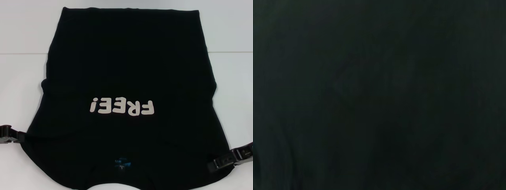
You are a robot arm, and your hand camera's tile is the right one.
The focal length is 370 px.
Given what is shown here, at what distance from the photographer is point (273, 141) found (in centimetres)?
28.4

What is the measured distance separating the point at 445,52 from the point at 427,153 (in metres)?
0.061

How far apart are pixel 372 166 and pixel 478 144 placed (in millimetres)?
68

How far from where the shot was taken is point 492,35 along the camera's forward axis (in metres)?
0.212

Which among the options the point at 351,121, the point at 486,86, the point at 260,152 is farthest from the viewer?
the point at 260,152

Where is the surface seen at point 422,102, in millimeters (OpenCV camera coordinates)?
(26, 5, 227)

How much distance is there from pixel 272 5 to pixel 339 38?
0.082 meters

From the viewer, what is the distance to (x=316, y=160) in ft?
0.854

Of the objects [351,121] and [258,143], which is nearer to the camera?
[351,121]

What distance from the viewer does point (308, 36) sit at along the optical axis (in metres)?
0.285

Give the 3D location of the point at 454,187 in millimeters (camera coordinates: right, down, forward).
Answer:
(41, 51, 208)

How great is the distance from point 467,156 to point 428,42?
0.072 meters

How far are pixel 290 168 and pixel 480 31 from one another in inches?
6.31

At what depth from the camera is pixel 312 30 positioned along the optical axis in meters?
0.284

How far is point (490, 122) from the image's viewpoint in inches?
8.06

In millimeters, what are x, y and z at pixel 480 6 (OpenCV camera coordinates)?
(57, -50, 219)

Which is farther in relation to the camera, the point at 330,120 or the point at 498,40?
the point at 330,120

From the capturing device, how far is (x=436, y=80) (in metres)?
0.225

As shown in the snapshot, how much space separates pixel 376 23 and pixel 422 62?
46 mm

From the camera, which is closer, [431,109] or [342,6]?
[431,109]

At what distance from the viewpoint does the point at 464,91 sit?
214 mm

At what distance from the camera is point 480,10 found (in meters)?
0.219

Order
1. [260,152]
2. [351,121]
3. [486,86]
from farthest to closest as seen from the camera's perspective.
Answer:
[260,152] → [351,121] → [486,86]
